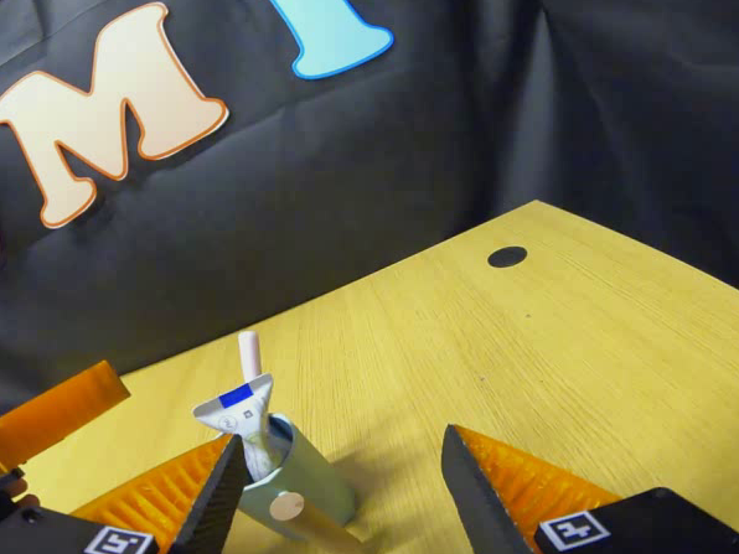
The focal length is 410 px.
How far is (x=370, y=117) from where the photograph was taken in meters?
0.536

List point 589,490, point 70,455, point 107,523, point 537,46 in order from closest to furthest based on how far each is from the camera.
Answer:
1. point 107,523
2. point 589,490
3. point 70,455
4. point 537,46

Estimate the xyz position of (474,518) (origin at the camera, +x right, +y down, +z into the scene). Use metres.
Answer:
(0.034, 0.084, 0.099)

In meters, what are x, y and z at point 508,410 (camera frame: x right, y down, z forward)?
(0.105, 0.112, 0.268)

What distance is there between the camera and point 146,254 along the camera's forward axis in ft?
1.759

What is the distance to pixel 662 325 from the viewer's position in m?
0.261

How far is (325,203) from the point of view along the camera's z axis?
571mm

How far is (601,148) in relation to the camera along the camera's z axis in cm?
61.1

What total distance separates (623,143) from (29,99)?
3.297ft

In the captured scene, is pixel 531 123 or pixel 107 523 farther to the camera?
pixel 531 123

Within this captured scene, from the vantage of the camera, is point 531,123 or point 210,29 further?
point 531,123

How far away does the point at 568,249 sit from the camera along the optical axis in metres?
0.429

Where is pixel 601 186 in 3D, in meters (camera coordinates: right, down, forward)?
(0.436, -0.187, 0.634)

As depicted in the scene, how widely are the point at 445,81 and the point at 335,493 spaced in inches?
24.05

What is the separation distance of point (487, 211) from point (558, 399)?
0.452 m

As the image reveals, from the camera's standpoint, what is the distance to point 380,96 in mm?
528

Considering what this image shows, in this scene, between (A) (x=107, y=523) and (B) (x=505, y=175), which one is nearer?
(A) (x=107, y=523)

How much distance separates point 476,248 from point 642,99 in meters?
0.433

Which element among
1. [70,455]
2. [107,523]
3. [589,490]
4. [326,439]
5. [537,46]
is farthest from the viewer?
[537,46]

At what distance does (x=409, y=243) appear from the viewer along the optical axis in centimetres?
62.3

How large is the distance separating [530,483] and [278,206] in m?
0.527

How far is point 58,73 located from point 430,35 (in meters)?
0.590

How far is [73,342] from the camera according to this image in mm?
553
